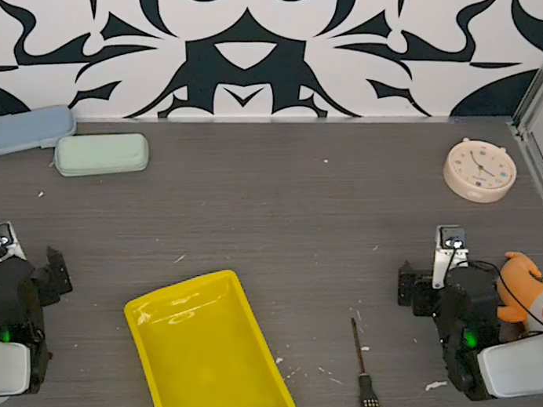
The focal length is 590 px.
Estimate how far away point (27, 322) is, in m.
0.741
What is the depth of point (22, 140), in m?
1.166
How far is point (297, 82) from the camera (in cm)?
122.2
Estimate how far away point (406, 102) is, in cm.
125.5
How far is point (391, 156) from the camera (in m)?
1.181
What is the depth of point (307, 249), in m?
1.045
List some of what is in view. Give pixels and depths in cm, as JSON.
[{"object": "yellow plastic bin", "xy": [212, 382], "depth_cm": 91.5}, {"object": "blue-grey glasses case", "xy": [1, 134], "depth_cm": 118.3}, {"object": "round beige alarm clock", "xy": [475, 171], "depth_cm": 112.4}, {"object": "green glasses case", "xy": [112, 153], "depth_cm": 114.5}]
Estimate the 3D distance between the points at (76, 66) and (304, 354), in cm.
69.9
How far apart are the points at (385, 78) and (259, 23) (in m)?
0.292
